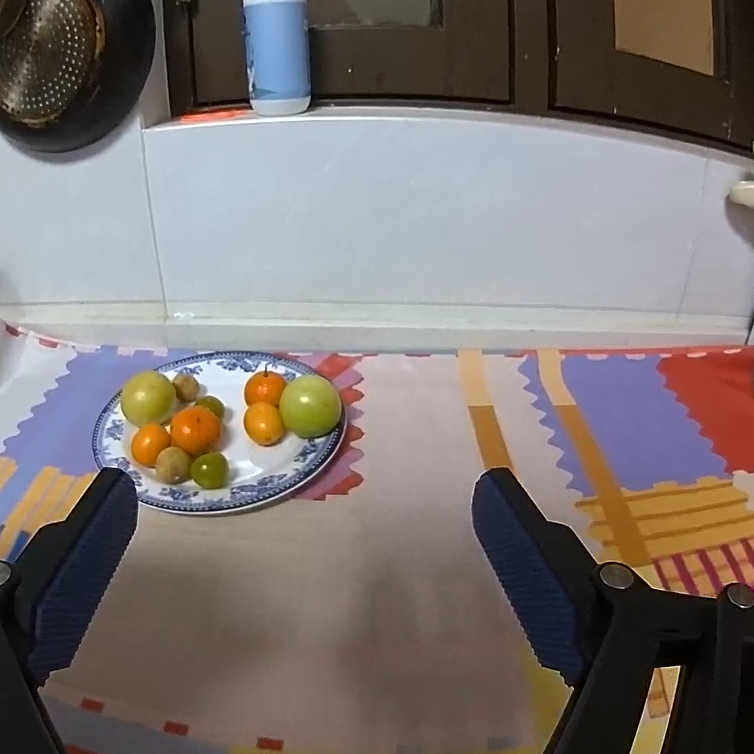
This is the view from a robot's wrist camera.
### how wide would u say the green apple seen at <308, 402> is
Reply in plain English.
Roughly 1.9 inches.

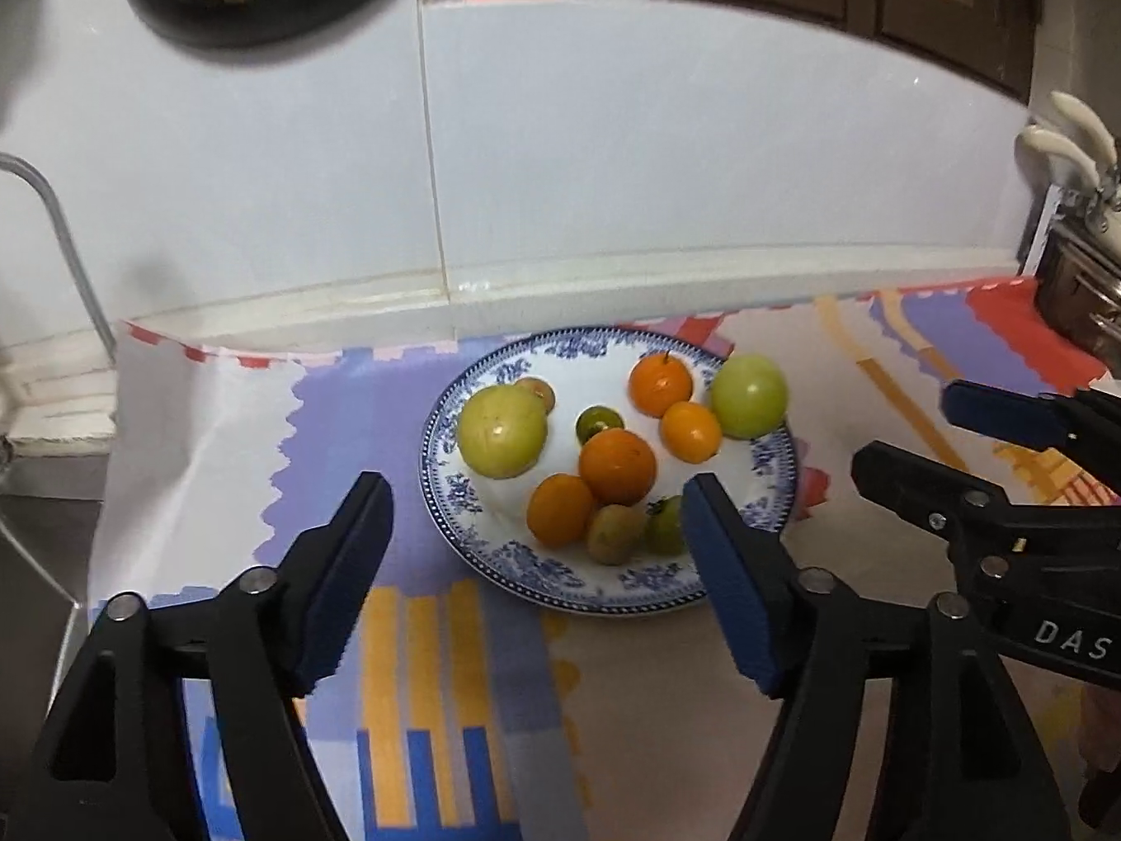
### how wide would u say the larger orange seen at <618, 465> is
Reply in plain English.
Roughly 1.4 inches.

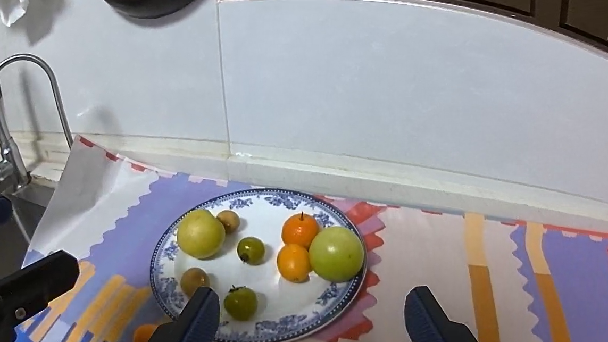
### how wide would u say the large green fruit seen at <335, 249> is
Reply in plain English.
Roughly 1.9 inches.

